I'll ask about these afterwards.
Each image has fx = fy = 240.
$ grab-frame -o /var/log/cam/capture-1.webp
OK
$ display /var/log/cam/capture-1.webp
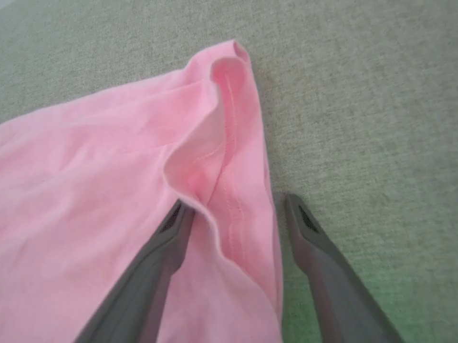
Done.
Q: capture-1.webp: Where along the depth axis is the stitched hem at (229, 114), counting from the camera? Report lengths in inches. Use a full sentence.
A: In camera coordinates, the stitched hem at (229, 114) has a depth of 4.1 in.
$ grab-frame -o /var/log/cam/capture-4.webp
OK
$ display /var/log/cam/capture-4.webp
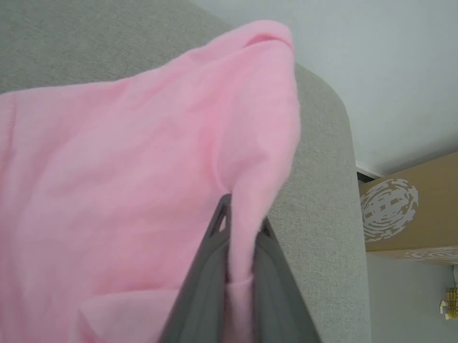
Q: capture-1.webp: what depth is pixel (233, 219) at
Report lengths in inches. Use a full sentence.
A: The depth of pixel (233, 219) is 3.8 in.
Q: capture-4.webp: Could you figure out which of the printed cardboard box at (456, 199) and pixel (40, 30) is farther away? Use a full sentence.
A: Measured from the camera, the farther of the printed cardboard box at (456, 199) and pixel (40, 30) is the printed cardboard box at (456, 199).
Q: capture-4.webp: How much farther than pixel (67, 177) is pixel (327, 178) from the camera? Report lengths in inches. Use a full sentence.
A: Compared with pixel (67, 177), pixel (327, 178) is farther from the lens by 6.4 in.
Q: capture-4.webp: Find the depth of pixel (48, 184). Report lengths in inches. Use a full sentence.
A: Pixel (48, 184) appears at a camera distance of 5.0 in.
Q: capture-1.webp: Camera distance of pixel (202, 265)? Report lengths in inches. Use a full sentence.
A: The distance between the camera and pixel (202, 265) comes out to 3.8 in.
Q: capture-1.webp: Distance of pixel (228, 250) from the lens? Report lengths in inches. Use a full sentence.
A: Along the camera's viewing axis, pixel (228, 250) is 3.6 in out.
